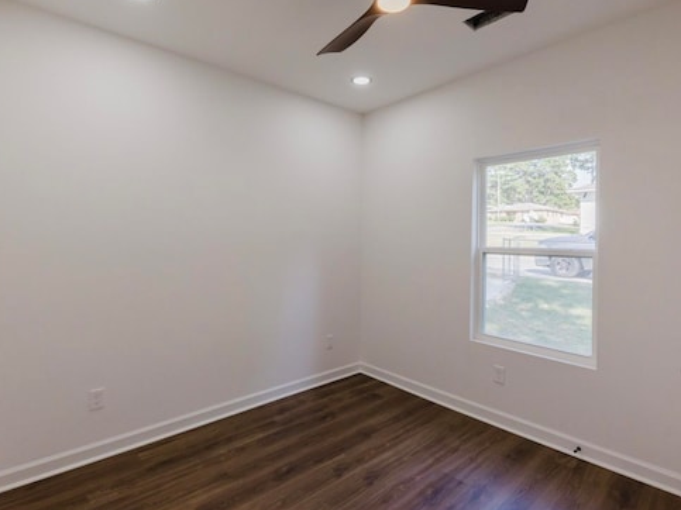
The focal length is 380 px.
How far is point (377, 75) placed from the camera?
9.84 ft

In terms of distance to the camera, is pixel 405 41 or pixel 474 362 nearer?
pixel 405 41

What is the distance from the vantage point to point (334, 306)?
379 cm

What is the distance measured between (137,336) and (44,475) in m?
0.87

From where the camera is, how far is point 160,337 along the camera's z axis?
2686mm

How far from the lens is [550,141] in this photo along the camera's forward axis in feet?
8.37

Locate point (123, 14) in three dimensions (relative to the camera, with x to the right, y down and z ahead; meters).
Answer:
(-1.30, -1.44, 2.22)

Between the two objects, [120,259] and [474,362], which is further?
[474,362]

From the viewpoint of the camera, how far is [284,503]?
208cm

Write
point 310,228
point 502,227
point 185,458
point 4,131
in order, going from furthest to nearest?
point 310,228
point 502,227
point 185,458
point 4,131

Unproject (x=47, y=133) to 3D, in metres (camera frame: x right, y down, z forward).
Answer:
(-1.71, -0.72, 2.20)

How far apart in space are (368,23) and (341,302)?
260 cm

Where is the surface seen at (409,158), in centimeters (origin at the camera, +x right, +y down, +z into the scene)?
(65, -91, 349)

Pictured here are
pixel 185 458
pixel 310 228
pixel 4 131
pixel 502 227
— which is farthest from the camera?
pixel 310 228

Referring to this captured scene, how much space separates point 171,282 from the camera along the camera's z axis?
2.72 metres

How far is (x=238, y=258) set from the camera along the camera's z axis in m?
3.07

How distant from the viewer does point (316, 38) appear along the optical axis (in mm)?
2489

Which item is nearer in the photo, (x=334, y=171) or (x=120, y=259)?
(x=120, y=259)

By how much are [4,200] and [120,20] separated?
49.5 inches

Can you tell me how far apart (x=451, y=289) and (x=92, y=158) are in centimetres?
278

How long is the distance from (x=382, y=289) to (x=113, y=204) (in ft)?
7.94

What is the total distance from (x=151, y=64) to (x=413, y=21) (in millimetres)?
1787

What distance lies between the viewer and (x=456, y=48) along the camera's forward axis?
8.43 ft
